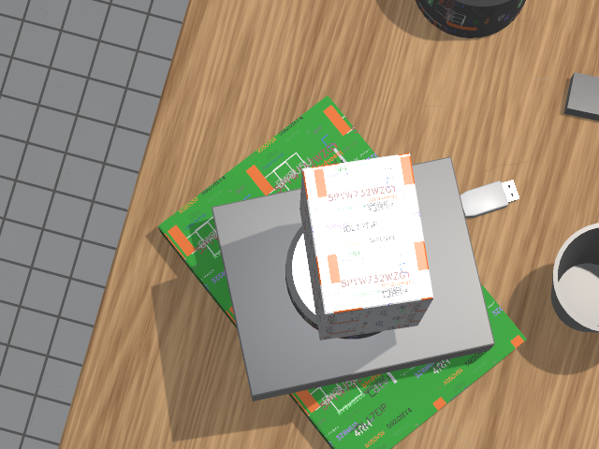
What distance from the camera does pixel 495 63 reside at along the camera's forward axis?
1380 millimetres

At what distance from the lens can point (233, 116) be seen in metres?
1.371

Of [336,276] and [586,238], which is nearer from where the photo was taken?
[336,276]

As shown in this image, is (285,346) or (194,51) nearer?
(285,346)

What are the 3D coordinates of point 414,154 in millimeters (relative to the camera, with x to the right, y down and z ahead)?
(80, -48, 1368)

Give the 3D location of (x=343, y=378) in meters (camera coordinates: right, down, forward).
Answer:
(0.029, 0.101, 1.289)

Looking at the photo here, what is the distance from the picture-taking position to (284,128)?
1.345m

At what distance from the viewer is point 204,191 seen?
4.387ft

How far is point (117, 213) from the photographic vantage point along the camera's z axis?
216.0 centimetres

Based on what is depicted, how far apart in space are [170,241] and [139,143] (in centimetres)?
85.2

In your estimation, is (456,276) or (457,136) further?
(457,136)

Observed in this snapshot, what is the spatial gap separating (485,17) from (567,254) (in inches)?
6.69

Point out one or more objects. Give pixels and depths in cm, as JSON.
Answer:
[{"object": "box", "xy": [365, 246], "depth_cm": 112.3}]

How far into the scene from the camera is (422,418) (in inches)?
51.67

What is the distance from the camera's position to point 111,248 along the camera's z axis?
215.3cm

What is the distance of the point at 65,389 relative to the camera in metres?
2.126

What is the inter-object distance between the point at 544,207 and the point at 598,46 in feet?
0.400

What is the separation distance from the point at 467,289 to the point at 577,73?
0.606 feet
